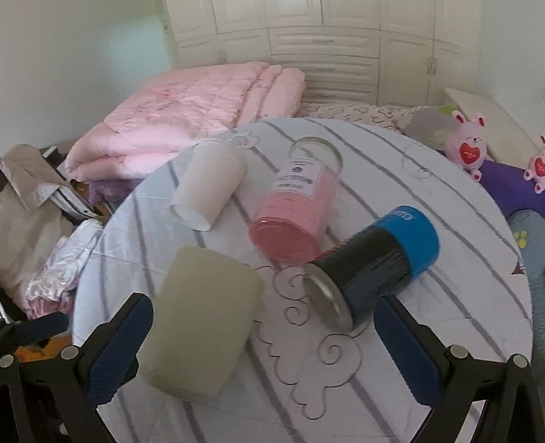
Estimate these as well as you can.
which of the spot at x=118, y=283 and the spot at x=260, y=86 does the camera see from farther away The spot at x=260, y=86
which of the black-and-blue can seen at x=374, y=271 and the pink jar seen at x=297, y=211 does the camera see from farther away The pink jar
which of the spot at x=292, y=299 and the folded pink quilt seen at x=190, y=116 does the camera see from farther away The folded pink quilt seen at x=190, y=116
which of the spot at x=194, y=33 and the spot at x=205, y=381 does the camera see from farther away The spot at x=194, y=33
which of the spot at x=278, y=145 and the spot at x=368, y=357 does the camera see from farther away The spot at x=278, y=145
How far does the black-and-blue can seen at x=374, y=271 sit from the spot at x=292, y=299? About 83mm
